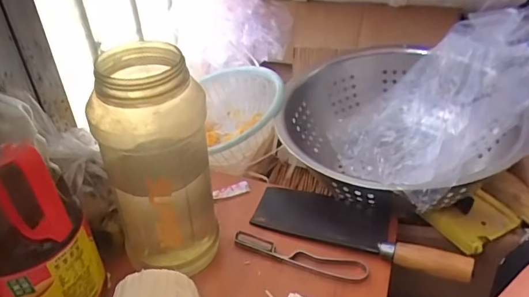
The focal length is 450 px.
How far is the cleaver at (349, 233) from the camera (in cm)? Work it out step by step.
Endpoints: (259, 201), (474, 261)
Actual size ≈ 28.4 cm
Size in the image = √((474 - 259)² + (261 - 201)²) = 223 px
Depth = focal length · actual size / size in the image = 450 · 28.4 / 223 = 57.3 cm
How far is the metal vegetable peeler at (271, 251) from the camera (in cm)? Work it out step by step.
Endpoints: (234, 240), (368, 275)
Actual size ≈ 16.7 cm
Size in the image = √((368 - 234)² + (275 - 240)²) = 138 px
Depth = focal length · actual size / size in the image = 450 · 16.7 / 138 = 54.5 cm
